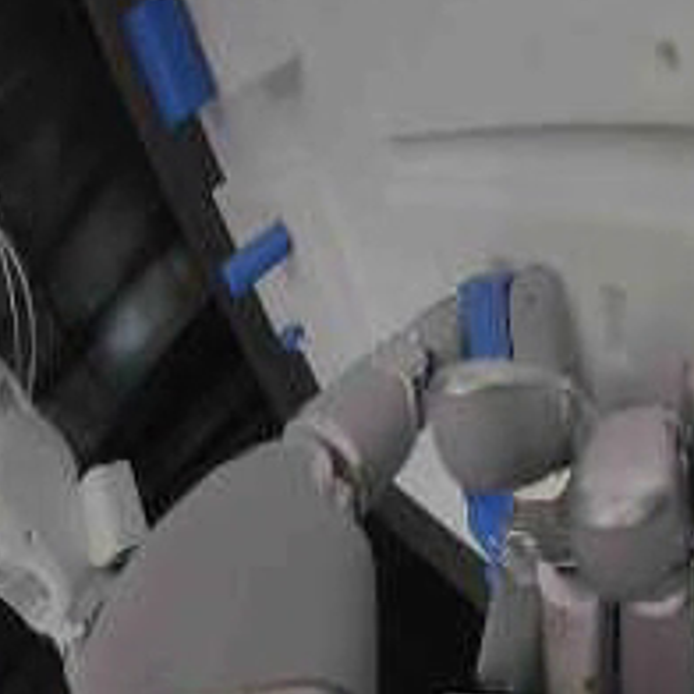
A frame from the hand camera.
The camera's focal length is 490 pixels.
<question>Pick the farther one: the spot at pixel x=100, y=253 or the spot at pixel x=408, y=267.</question>
<answer>The spot at pixel x=100, y=253</answer>
<question>In terms of distance from the camera, does the spot at pixel x=260, y=107 exceed the spot at pixel x=44, y=660? Yes or no?</question>
<answer>No</answer>
<question>I need to know which of the spot at pixel x=316, y=107 and the spot at pixel x=320, y=331 is farther from the camera.</question>
<answer>The spot at pixel x=320, y=331</answer>
<question>What distance is the spot at pixel x=178, y=8 from the camera at? I need it in centimeters.</question>
<answer>24.6 cm</answer>
<question>What is the direct line distance between the spot at pixel x=178, y=8 and the spot at pixel x=408, y=267? I need it in centimeters.</question>
<answer>18.6 cm</answer>
